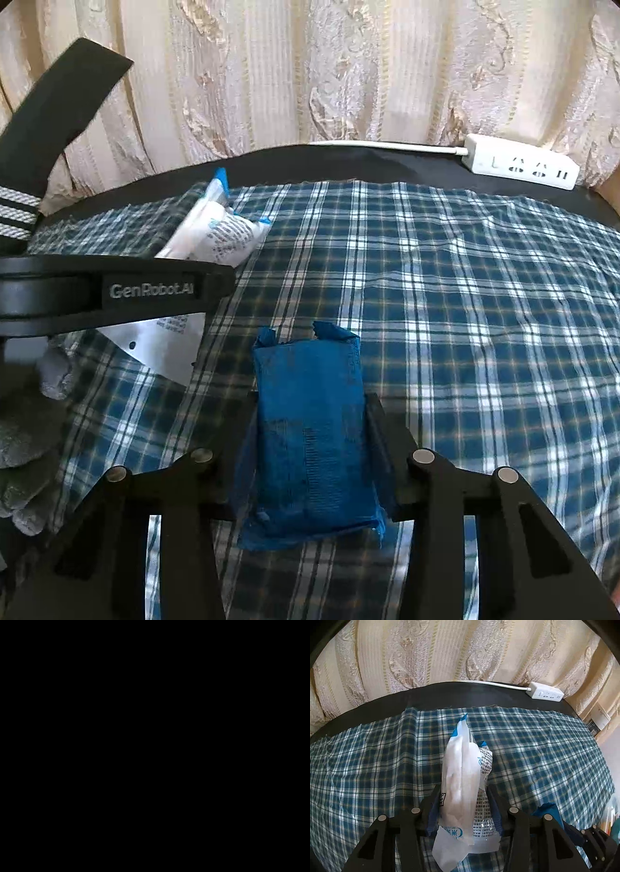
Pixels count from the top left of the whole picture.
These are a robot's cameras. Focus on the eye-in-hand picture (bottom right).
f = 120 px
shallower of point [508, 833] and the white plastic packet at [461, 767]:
point [508, 833]
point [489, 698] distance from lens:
23.2 centimeters
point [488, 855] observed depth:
9.6 centimeters
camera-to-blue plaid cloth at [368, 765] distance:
13.3 centimeters
